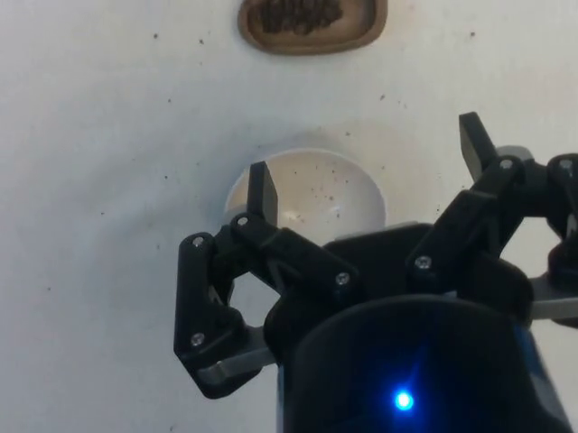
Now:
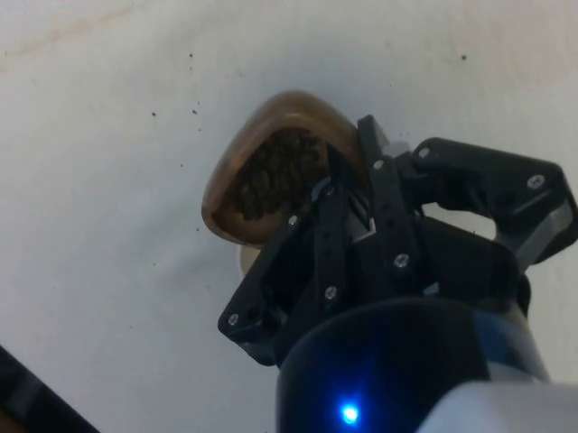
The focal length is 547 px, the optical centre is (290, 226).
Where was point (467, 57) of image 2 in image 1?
[475, 37]
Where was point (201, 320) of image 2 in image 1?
[138, 285]
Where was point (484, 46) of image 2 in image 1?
[491, 30]
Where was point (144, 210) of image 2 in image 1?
[111, 148]
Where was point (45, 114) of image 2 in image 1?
[26, 17]
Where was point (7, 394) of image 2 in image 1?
out of view
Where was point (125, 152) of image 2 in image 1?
[109, 78]
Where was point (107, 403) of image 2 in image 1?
out of view
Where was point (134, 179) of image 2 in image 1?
[109, 111]
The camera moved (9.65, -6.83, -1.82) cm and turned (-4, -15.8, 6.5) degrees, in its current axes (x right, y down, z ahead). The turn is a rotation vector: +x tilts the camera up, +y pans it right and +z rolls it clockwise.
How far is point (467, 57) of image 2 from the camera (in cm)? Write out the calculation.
In image 1: (475, 37)
Lens distortion: small
Corrected for the turn = (475, 37) rotated by (4, 15.8, -6.5) degrees = (644, -71)
Parallax in x = 644 - 467 = 177 px
Pixels from centre = 644 - 290 = 354 px
Depth = (focal length · move right - pixels from centre · move ahead) / parallax = (547 · 9.65 - 354 · (-1.82)) / 177 = (5278.55 - (-644.28)) / 177 = 5922.83 / 177 = 33.5 cm
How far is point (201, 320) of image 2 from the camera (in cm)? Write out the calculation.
In image 1: (138, 285)
Lens distortion: small
Corrected for the turn = (138, 285) rotated by (4, 15.8, -6.5) degrees = (298, 253)
Parallax in x = 298 - 201 = 97 px
Pixels from centre = 298 - 290 = 8 px
Depth = (focal length · move right - pixels from centre · move ahead) / parallax = (547 · 9.65 - 8 · (-1.82)) / 97 = (5278.55 - (-14.56)) / 97 = 5293.11 / 97 = 54.6 cm
